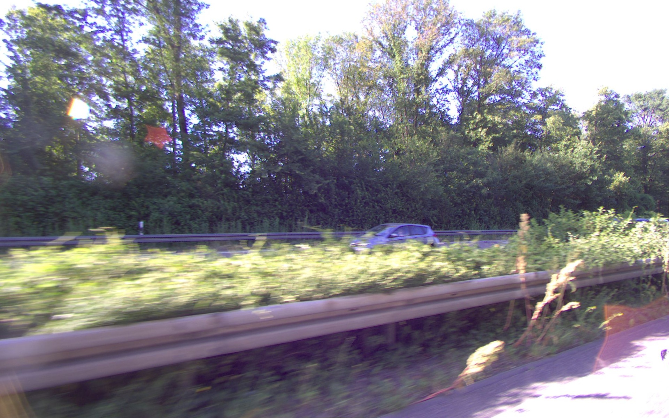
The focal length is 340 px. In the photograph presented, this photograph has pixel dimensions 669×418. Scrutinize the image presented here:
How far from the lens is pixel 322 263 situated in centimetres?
354

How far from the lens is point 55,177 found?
1579 cm

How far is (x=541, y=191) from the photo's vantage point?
34.9m

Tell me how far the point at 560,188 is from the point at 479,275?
3780 cm

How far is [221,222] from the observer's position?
16971mm

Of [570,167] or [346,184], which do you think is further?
[570,167]

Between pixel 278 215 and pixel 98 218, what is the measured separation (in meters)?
8.87

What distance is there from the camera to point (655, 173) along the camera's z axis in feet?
171

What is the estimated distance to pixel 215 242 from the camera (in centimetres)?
1633

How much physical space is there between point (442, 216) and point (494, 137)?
2174 centimetres

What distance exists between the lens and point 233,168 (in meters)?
20.2

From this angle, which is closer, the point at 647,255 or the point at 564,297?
the point at 564,297

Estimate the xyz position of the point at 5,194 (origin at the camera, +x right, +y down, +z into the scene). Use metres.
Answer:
(-13.43, -0.65, 13.90)

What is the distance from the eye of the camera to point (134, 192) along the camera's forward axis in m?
16.8

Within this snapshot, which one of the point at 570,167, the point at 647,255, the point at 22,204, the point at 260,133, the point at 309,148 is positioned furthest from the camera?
the point at 570,167

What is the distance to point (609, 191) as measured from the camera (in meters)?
42.0

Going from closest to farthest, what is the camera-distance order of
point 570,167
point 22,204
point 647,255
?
point 647,255, point 22,204, point 570,167

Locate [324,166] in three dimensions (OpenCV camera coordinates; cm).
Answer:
(-83, -284, 2232)

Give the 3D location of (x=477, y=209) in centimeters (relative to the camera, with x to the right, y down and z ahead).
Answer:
(1210, -18, 2949)

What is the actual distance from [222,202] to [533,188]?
29.3 m

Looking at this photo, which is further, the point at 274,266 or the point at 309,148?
the point at 309,148

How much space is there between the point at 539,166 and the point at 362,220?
70.8 ft

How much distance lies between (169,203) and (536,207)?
32855mm
